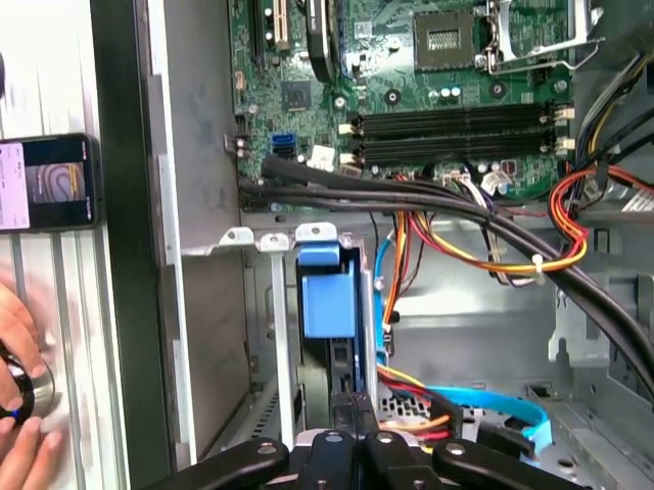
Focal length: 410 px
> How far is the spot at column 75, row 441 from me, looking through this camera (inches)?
14.3 in
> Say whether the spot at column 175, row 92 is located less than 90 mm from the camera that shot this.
no
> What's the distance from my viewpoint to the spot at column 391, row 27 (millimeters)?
295 mm
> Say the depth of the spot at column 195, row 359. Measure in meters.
0.225 m
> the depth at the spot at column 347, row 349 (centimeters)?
17.5 cm
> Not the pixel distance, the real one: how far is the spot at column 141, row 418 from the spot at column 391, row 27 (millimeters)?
294 mm
